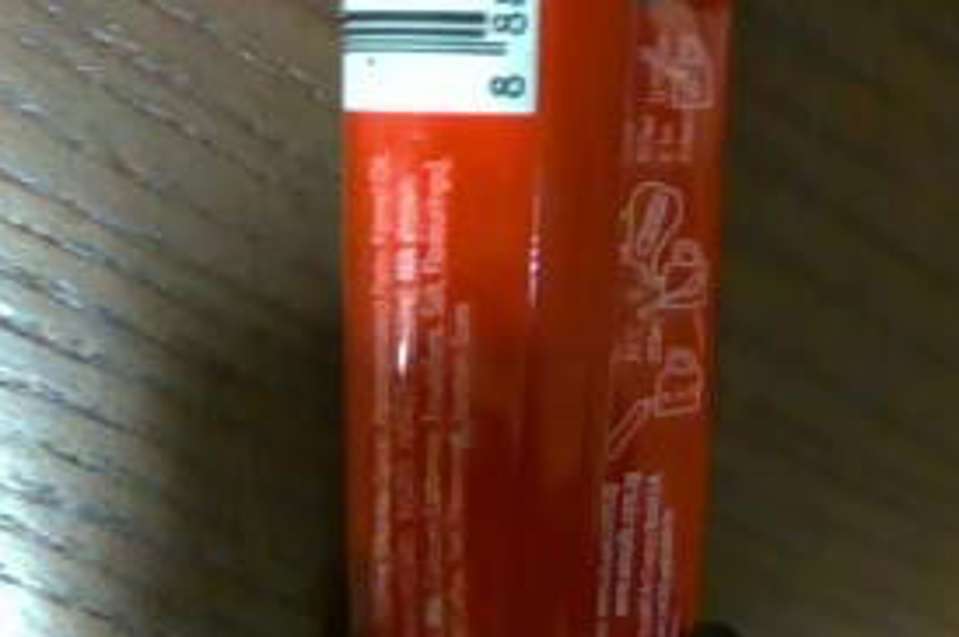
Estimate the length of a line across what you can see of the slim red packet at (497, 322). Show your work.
True size ≈ 1.8 cm
Edges: (344, 322), (607, 322)
Size in the image = 607 − 344 = 263 px
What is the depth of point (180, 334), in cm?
8.8
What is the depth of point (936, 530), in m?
0.10
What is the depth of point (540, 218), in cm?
7.5
